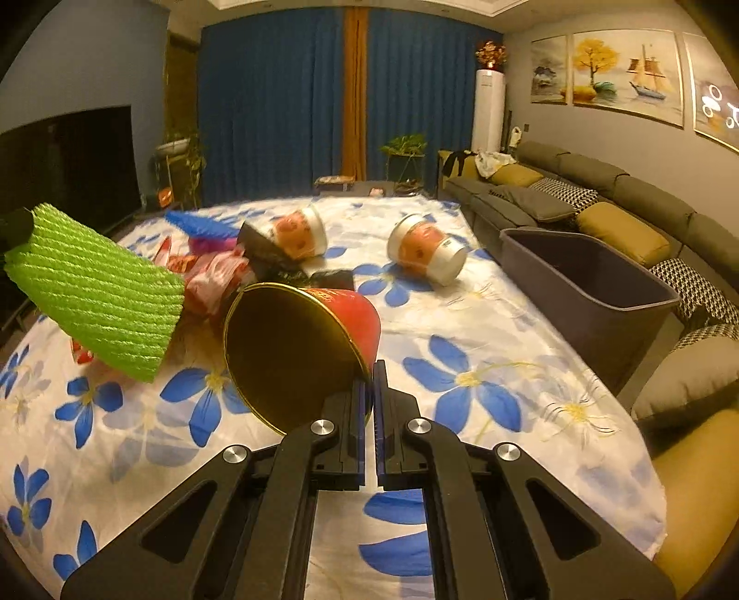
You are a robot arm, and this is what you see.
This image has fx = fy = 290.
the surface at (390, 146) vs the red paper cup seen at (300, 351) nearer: the red paper cup seen at (300, 351)
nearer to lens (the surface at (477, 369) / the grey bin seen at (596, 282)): the surface at (477, 369)
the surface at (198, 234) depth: 28.1 cm
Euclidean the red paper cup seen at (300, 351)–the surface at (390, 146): 152.7 cm
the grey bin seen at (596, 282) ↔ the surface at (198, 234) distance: 61.4 cm
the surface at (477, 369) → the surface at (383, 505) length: 13.9 cm
